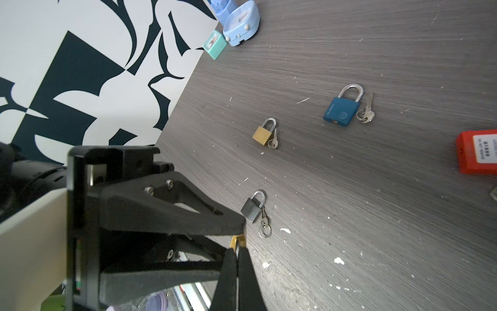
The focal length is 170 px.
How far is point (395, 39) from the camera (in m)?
0.260
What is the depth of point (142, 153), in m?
0.130
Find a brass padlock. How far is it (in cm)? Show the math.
Pixel: (263, 134)
Endpoints: (258, 141), (273, 118)
Apparent size = sqrt((273 - 258)**2 + (141 - 118)**2) = 27 px
True size ~ 5.5 cm
Depth = focal length * true size / apparent size = 170 * 5.5 / 27 = 34.6 cm
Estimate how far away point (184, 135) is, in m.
0.516
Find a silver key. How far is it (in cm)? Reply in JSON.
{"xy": [365, 114], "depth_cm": 25.0}
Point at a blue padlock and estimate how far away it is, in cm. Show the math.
Pixel: (342, 109)
Endpoints: (334, 123), (357, 84)
Apparent size = sqrt((357 - 334)**2 + (123 - 84)**2) = 45 px
True size ~ 6.7 cm
Depth = focal length * true size / apparent size = 170 * 6.7 / 45 = 25.3 cm
